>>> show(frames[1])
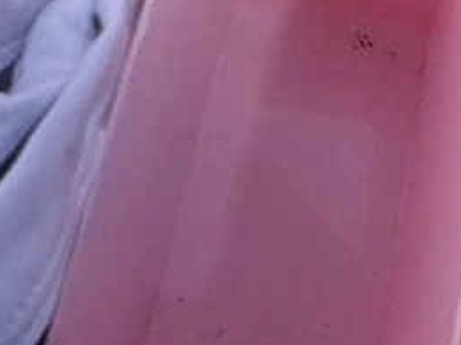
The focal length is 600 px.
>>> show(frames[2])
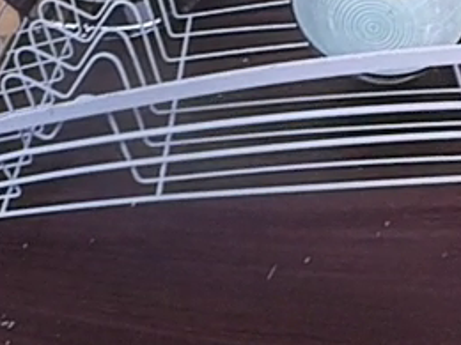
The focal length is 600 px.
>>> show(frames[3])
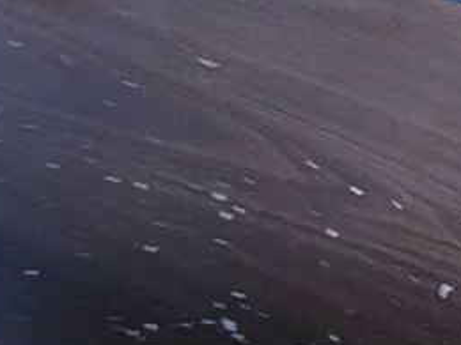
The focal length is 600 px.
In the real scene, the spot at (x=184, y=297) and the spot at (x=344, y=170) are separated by 103 mm, point to point.
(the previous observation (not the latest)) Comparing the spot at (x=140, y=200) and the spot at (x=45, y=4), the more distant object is the spot at (x=45, y=4).
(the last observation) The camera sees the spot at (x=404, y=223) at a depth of 281 mm.
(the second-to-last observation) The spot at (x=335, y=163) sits 360 mm from the camera.
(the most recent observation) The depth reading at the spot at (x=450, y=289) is 259 mm.
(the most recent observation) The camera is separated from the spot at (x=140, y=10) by 408 mm.
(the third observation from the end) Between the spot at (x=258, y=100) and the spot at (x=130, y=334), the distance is 72 mm.
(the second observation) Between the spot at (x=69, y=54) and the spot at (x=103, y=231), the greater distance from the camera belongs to the spot at (x=69, y=54).
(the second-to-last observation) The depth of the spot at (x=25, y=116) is 282 mm.
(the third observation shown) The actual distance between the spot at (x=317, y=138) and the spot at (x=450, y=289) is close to 106 mm.
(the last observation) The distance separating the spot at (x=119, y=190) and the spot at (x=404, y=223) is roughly 156 mm.
